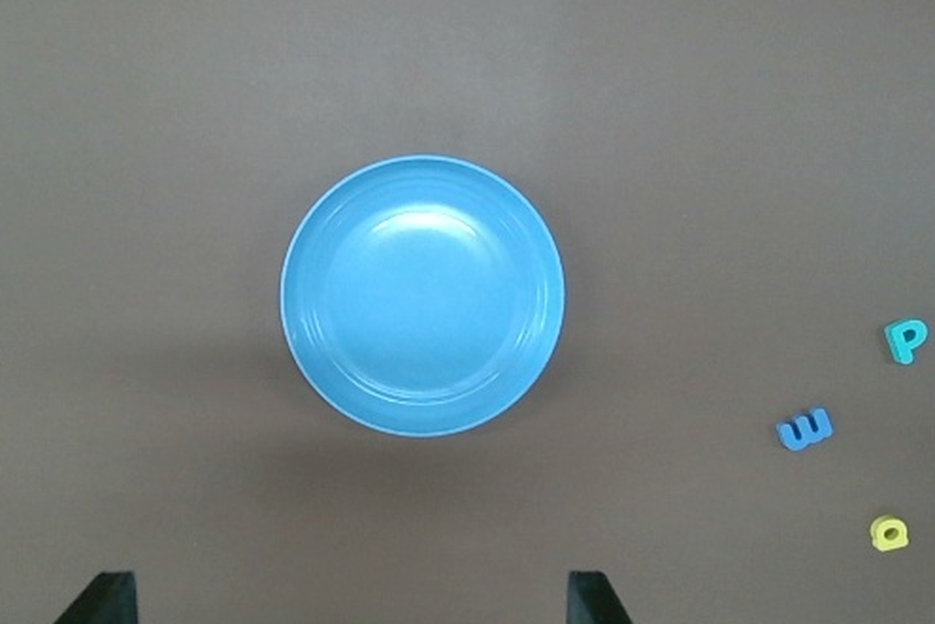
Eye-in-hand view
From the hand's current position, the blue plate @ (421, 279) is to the right.
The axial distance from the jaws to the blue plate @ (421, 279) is 36.6cm.
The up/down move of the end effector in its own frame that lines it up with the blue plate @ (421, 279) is 5.3cm up.
